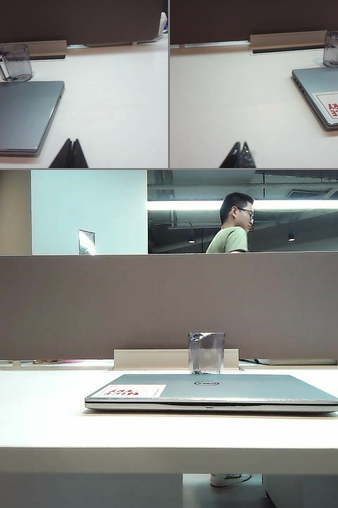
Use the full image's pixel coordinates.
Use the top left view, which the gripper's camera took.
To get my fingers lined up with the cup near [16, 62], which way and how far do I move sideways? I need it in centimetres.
left: 20.7

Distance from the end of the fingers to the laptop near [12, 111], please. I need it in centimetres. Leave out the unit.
29.3

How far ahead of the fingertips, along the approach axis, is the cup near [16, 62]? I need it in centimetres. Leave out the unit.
36.3

